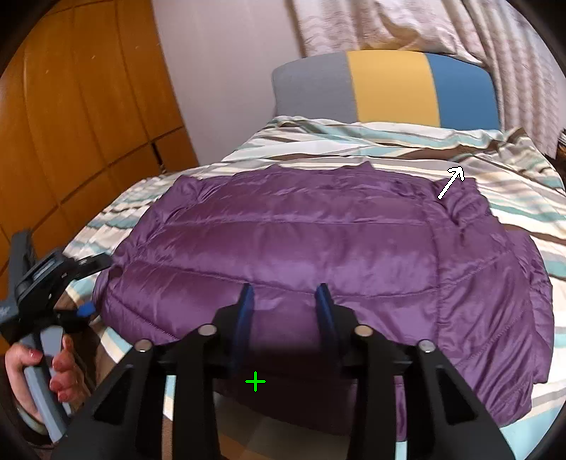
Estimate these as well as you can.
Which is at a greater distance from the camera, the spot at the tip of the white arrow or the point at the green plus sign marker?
spot at the tip of the white arrow

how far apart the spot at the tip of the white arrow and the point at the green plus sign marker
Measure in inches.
17.8

